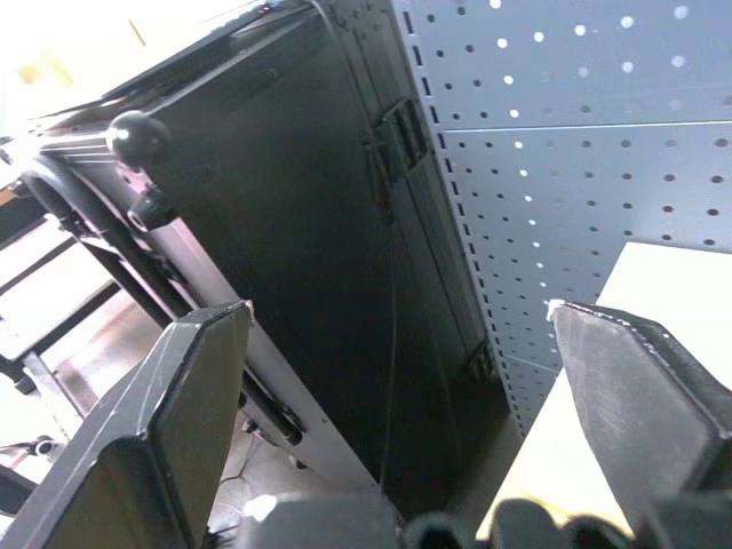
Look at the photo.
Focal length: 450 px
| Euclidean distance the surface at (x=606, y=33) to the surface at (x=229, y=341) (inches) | 12.6 |
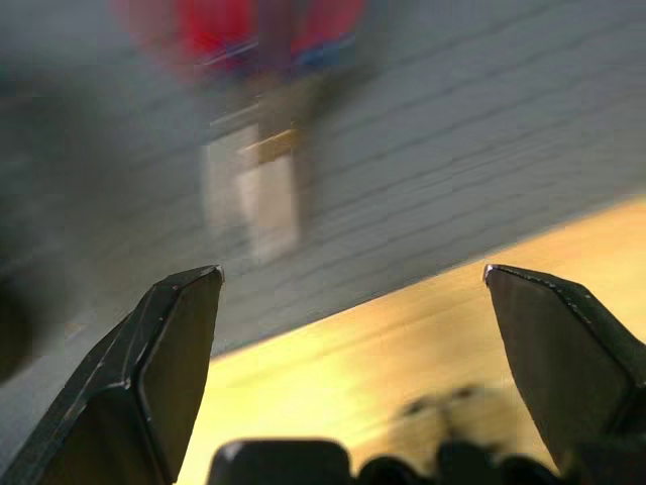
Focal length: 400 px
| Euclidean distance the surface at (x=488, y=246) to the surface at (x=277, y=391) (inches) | 7.5 |
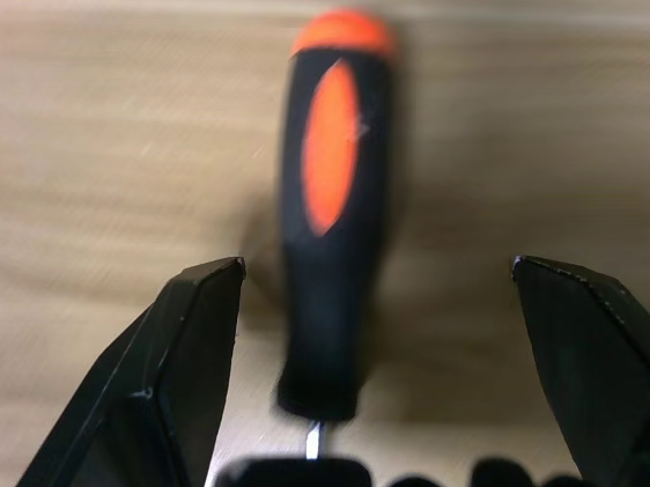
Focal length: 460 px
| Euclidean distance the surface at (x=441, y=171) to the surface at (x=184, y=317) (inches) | 2.6 |
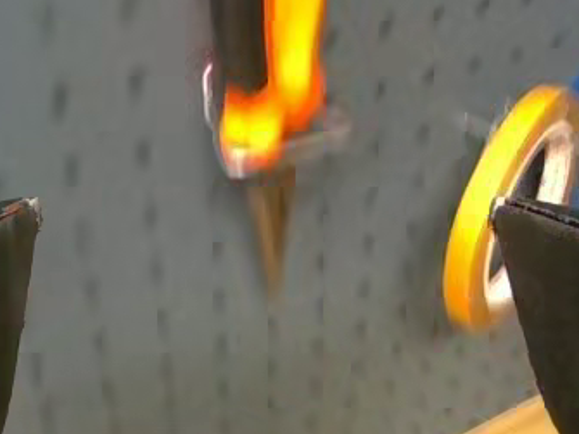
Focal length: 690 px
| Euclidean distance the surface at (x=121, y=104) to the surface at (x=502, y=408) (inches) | 12.9 |
